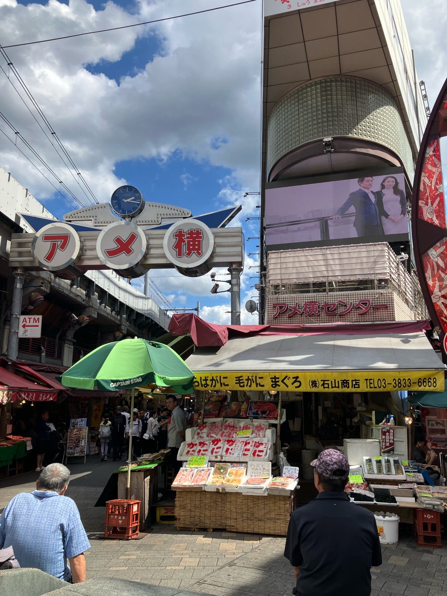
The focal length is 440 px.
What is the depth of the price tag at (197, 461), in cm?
762.7
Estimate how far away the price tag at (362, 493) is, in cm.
694.5
